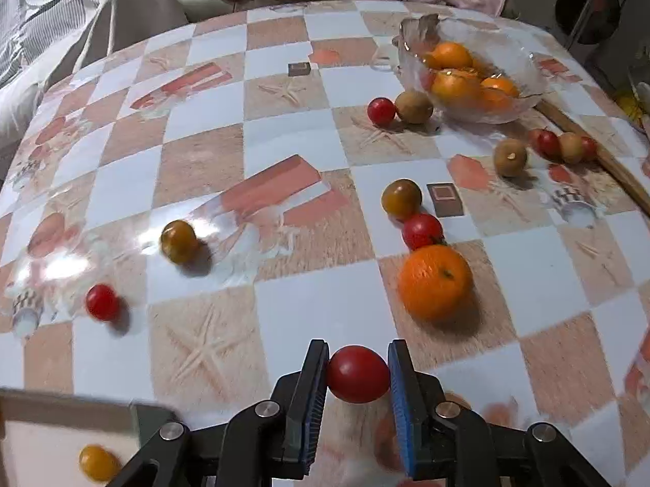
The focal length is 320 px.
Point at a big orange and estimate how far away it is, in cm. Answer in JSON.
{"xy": [435, 282], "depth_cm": 13.7}
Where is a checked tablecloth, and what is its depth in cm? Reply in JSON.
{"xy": [536, 266], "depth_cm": 17.7}
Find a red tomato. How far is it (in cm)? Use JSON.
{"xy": [358, 374], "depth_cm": 10.9}
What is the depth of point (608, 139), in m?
0.248
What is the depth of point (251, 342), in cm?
14.8
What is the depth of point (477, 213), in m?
0.188
